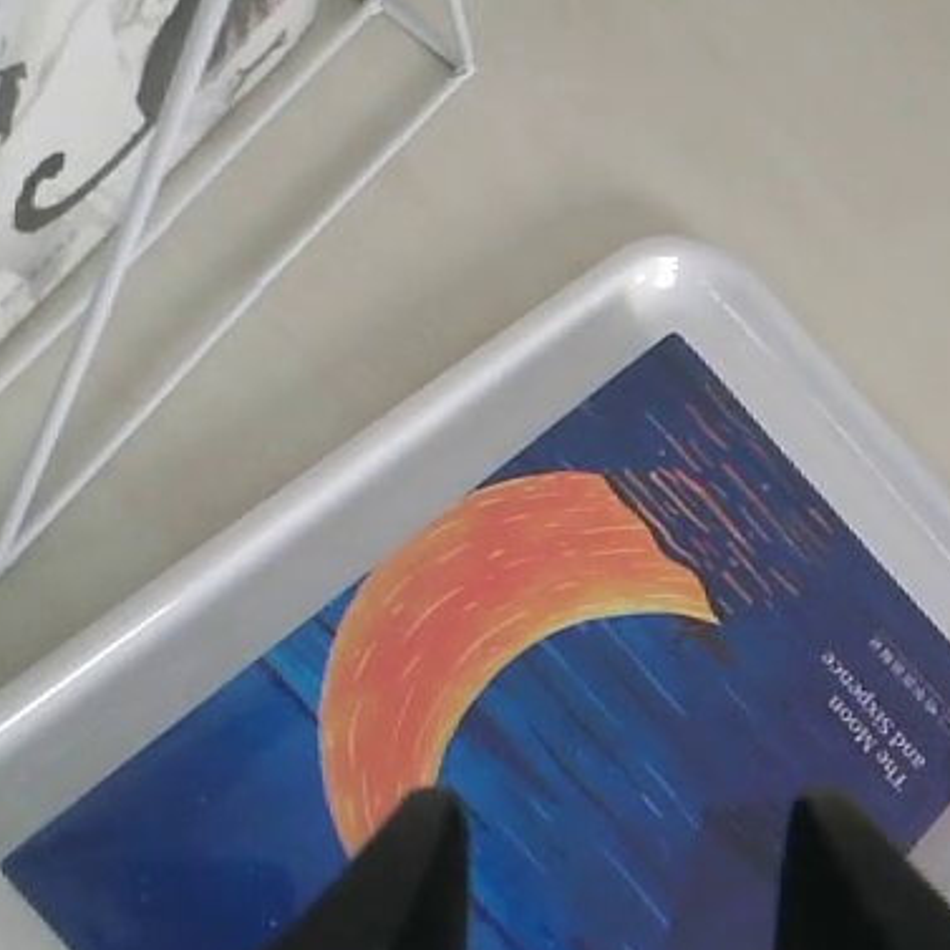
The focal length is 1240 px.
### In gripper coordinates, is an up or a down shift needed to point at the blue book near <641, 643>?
Down

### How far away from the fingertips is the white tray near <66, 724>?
About 200 mm

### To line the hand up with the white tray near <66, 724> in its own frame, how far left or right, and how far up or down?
Left by 124 mm / down by 61 mm

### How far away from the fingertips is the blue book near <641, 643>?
About 198 mm

